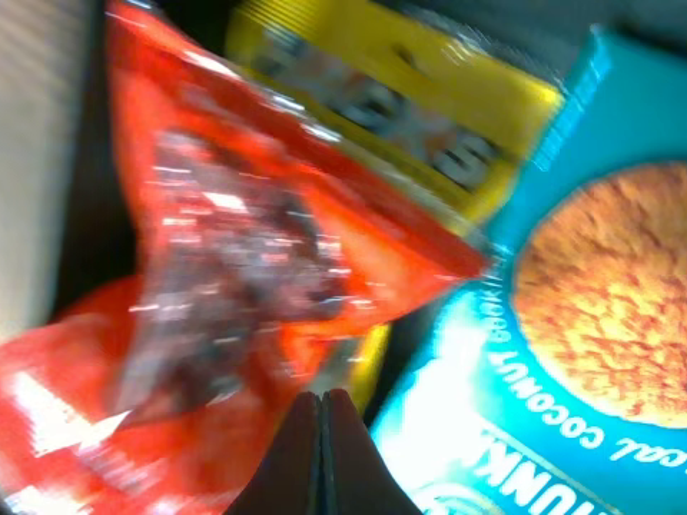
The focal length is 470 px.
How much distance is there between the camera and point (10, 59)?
25.0 cm

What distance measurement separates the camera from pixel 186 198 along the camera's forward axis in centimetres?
12.1

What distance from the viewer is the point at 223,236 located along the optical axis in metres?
0.12

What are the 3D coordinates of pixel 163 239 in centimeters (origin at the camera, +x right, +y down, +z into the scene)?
(-5.0, -0.5, 12.5)

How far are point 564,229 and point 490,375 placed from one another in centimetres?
4.1

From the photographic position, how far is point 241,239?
11.8 centimetres

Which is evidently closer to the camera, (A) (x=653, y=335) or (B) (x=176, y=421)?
(A) (x=653, y=335)

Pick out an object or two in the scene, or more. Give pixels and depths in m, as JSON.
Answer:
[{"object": "yellow packet", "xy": [405, 100], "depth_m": 0.152}, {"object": "teal packet", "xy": [606, 288], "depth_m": 0.103}, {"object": "red packet", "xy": [221, 243], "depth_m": 0.120}]

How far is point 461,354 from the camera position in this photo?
4.77 inches

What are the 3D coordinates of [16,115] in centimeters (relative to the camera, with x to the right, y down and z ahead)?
(-19.3, -8.4, 26.0)

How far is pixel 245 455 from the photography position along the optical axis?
125 millimetres

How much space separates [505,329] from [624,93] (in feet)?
0.18

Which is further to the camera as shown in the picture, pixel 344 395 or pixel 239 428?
pixel 239 428

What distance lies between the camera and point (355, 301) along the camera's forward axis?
113 mm

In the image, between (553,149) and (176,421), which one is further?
(176,421)

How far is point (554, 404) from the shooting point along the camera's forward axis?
4.47 inches

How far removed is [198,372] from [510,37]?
0.13 meters

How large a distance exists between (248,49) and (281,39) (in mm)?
15
